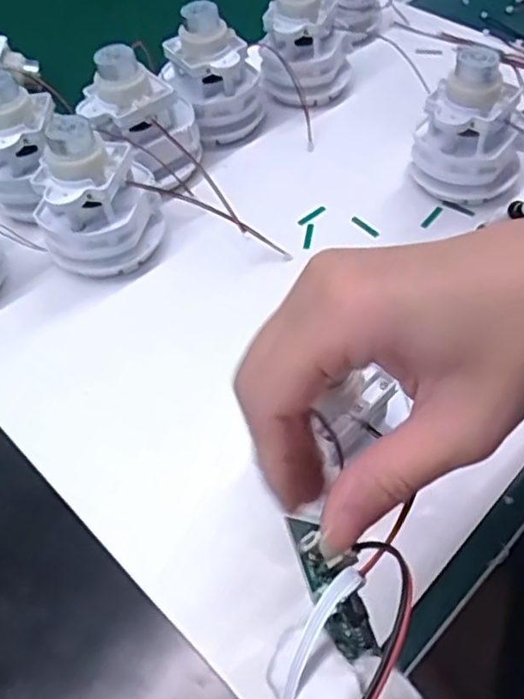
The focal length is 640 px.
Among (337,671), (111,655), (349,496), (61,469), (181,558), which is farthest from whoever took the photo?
(61,469)

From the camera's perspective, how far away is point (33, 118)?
39.0 centimetres

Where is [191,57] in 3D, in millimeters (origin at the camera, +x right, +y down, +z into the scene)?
(-45, -191, 414)

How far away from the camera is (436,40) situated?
51.7 centimetres

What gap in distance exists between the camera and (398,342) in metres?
0.16

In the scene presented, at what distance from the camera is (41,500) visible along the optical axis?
302mm

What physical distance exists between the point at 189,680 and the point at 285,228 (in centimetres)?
25.3

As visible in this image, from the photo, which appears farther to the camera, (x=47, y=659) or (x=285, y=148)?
(x=285, y=148)

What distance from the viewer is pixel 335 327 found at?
0.16 m

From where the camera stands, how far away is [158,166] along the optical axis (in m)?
0.40

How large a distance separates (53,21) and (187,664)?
0.87 m

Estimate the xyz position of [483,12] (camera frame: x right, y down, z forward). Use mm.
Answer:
(192, -293, 533)

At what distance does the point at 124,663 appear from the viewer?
259 mm

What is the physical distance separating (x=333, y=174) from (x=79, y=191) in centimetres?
16.8

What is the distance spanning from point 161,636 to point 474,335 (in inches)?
7.13

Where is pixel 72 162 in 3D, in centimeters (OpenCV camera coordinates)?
(-9.9, -9.8, 34.0)

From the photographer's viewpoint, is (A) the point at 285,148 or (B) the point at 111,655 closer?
(B) the point at 111,655

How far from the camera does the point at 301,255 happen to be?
38.7cm

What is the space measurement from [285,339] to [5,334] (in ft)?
0.83

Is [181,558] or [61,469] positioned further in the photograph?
[61,469]

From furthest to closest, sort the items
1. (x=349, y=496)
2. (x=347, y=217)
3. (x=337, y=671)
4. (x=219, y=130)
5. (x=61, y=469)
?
(x=219, y=130) → (x=347, y=217) → (x=61, y=469) → (x=349, y=496) → (x=337, y=671)

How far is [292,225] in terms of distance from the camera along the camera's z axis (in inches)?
15.74

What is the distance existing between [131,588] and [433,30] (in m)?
0.49
